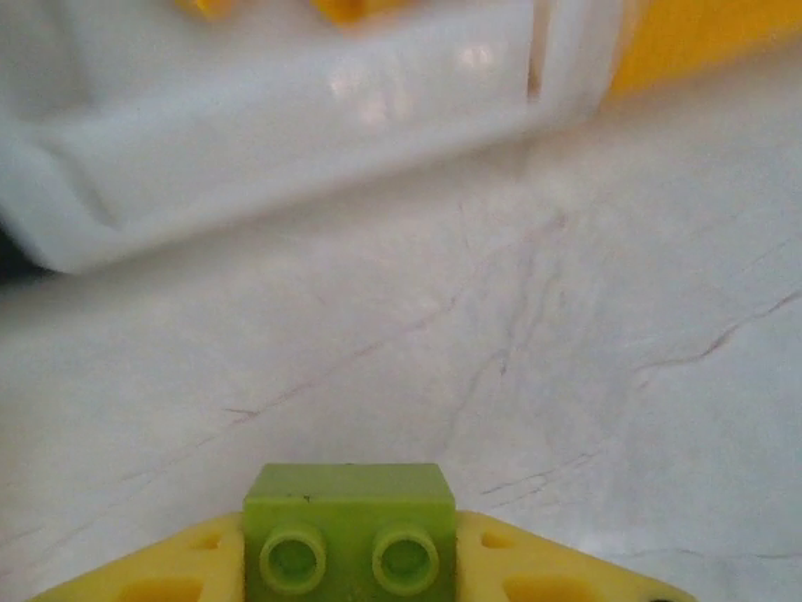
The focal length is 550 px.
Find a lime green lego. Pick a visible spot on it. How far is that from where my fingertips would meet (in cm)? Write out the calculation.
Where the fingertips would meet: at (350, 545), depth: about 9.3 cm
Lime green lego: at (350, 553), depth: about 8.2 cm
Forward = object depth - fingertip depth = 8.2 - 9.3 = -1.1 cm
Right of the fingertips: about 0.0 cm
Down from the fingertips: about -0.3 cm
Straight-line distance = sqrt(forward^2 + right^2 + down^2) = sqrt((-1.1)^2 + 0.0^2 + (-0.3)^2) = 1.1 cm
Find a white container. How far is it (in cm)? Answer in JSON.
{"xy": [300, 140], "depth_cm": 10.5}
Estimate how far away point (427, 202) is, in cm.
14.4
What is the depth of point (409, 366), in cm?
14.4
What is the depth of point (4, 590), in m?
0.141
